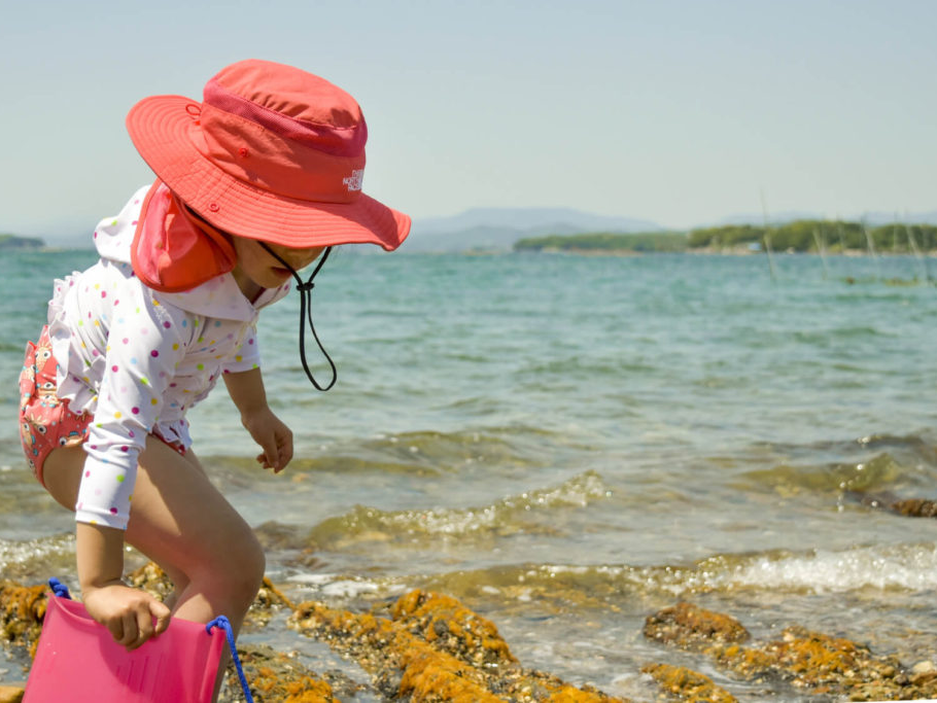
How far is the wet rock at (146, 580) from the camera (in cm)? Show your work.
Edge pixels: (126, 575), (170, 597)
Physical size ≈ 17.4 cm
Size in pixels = sqrt((170 - 126)^2 + (597 - 575)^2) = 49 px
Focal length ≈ 1000 px
Distance from the camera = focal length * physical size / size in pixels = 1000 * 17.4 / 49 = 355.1 cm
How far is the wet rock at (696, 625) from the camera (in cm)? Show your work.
Edge pixels: (646, 616), (750, 637)
Physical size ≈ 36.0 cm
Size in pixels = sqrt((750 - 646)^2 + (637 - 616)^2) = 106 px
Distance from the camera = focal length * physical size / size in pixels = 1000 * 36.0 / 106 = 339.6 cm
